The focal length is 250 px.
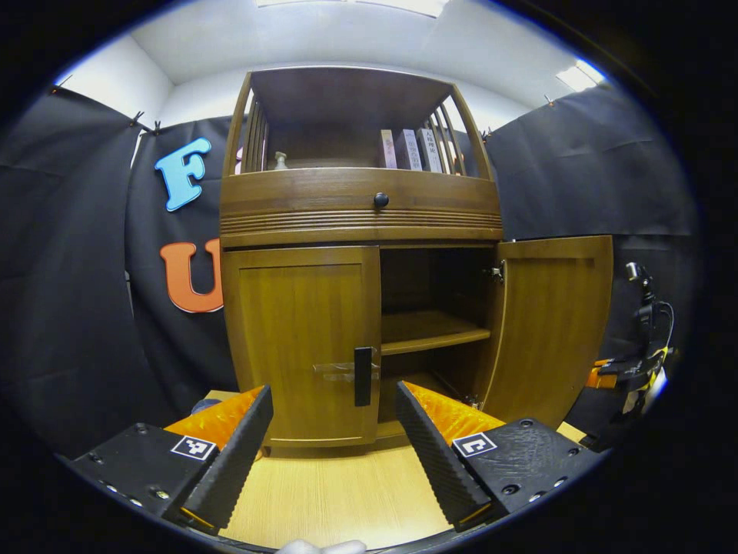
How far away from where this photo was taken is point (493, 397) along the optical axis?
1.405 feet

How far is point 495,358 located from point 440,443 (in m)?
0.45

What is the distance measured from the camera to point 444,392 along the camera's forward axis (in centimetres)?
64.0

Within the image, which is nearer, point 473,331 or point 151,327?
point 473,331

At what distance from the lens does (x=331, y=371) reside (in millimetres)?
399

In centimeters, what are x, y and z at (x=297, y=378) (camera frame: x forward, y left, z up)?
(38.6, 12.2, -20.3)

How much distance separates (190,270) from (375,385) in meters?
0.74

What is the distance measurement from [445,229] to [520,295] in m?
0.19

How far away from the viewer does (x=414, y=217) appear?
402mm

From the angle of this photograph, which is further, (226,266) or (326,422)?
(326,422)

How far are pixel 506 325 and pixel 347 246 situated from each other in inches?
13.61

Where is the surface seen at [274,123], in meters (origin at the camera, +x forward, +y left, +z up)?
(0.613, 0.289, 0.575)

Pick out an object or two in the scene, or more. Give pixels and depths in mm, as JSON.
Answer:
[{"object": "shoe cabinet", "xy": [359, 254], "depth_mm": 388}]

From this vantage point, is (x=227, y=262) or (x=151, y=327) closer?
(x=227, y=262)

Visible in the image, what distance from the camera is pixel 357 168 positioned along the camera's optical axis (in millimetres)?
384

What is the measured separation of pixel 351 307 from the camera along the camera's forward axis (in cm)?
39.5

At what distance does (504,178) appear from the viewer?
1.05 metres

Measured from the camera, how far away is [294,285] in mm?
368
